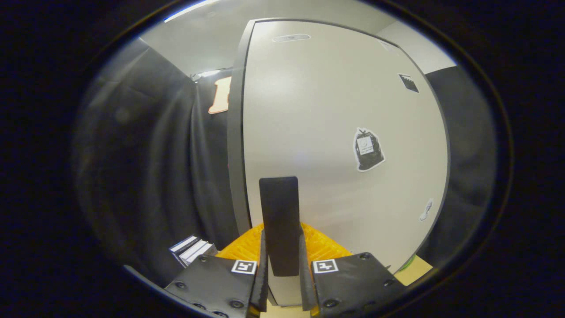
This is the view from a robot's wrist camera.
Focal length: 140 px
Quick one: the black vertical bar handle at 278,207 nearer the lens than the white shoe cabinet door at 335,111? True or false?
True
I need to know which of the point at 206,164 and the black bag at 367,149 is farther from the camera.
the point at 206,164
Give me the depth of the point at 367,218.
It's about 14.3 cm away.
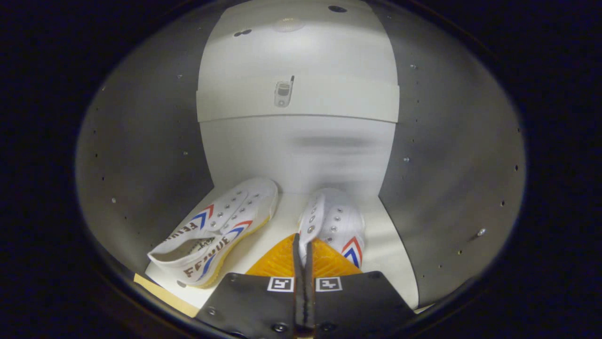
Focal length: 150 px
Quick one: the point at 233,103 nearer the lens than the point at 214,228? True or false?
False
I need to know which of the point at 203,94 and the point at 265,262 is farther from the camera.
the point at 203,94
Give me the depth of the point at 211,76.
It's about 17.1 cm away.
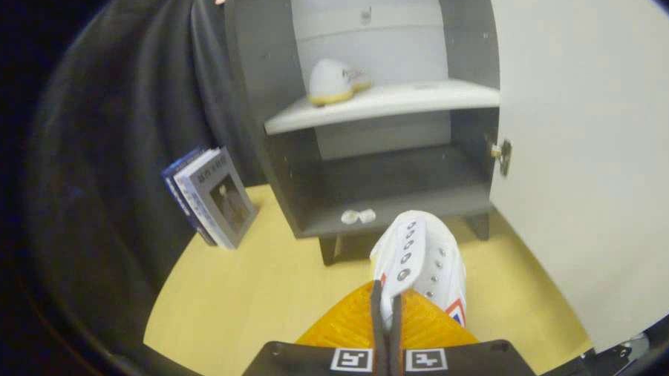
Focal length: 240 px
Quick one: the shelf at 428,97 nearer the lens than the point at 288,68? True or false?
True
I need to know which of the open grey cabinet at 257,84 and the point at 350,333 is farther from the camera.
the open grey cabinet at 257,84
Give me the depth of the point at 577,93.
It's about 11.9 cm away.
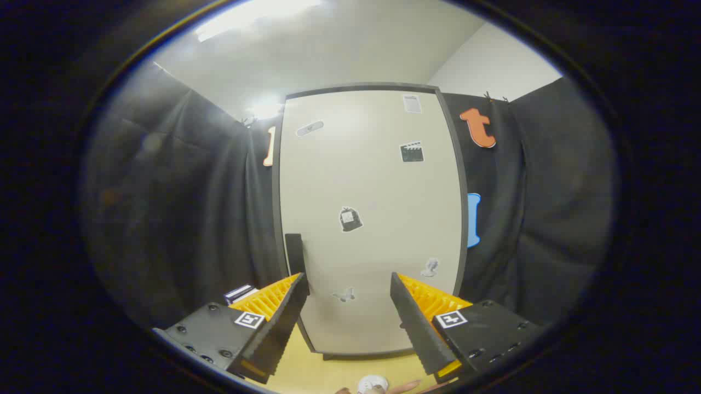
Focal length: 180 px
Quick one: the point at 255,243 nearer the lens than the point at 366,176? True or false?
False
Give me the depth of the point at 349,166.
It's about 30.5 cm away.
